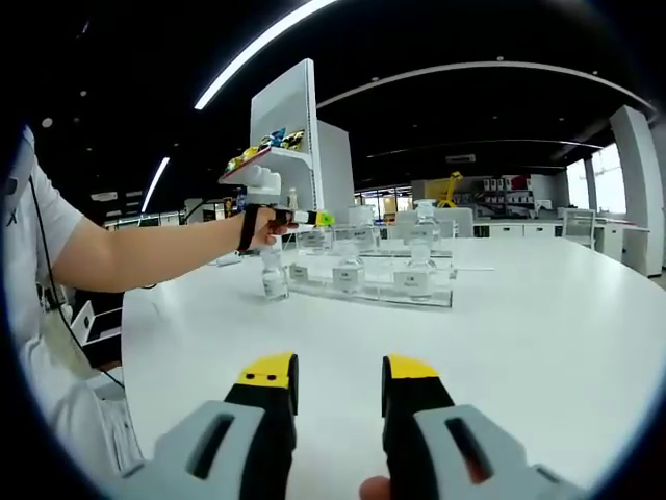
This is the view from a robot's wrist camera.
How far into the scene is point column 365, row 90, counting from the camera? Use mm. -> Its depth is about 2594 millimetres.
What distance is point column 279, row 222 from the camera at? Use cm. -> I'd say 42.4 centimetres.
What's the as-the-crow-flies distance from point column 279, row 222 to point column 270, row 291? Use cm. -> Roughly 13.8 centimetres in a straight line.
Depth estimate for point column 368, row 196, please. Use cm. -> Estimated at 552.9 centimetres.
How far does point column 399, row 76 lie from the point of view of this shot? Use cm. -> I'd estimate 206.9 centimetres.
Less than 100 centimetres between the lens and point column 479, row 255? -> Yes
